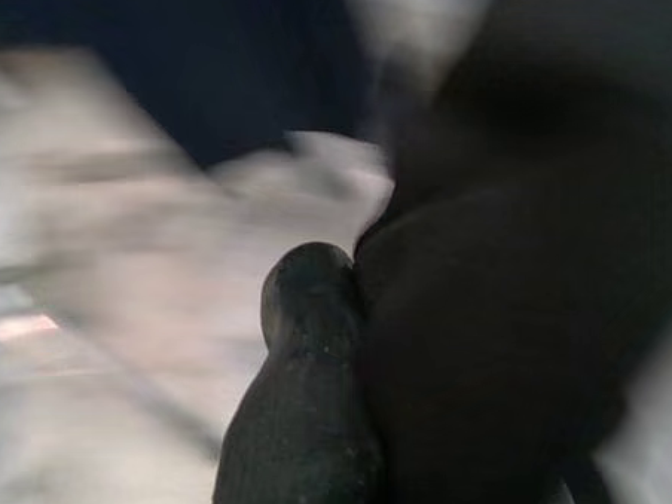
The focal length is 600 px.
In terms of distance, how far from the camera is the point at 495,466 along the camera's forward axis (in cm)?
10.3

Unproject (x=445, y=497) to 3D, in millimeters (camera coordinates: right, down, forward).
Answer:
(19, 42, 101)

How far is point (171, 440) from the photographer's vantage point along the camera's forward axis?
2.705 feet

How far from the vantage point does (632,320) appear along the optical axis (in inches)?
4.51

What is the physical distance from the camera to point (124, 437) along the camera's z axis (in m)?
0.839

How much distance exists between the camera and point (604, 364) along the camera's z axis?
0.112 m

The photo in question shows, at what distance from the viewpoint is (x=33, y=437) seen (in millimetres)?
863

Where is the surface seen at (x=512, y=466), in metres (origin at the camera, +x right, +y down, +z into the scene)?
(0.030, 0.037, 0.103)

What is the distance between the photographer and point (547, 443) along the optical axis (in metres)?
0.106

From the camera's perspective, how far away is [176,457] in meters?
0.816

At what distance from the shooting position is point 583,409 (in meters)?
0.109

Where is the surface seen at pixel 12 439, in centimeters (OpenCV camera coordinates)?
(-48.5, 28.1, 86.9)

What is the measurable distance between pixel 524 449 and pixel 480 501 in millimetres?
12
